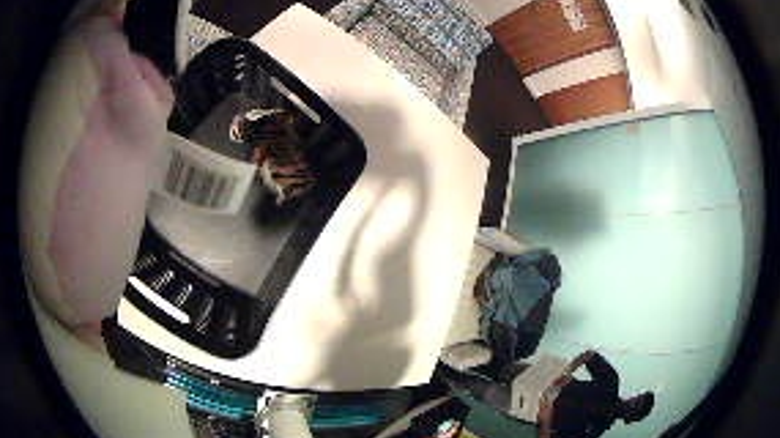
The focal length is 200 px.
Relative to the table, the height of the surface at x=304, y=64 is 0 centimeters.
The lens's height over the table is 40 centimeters.
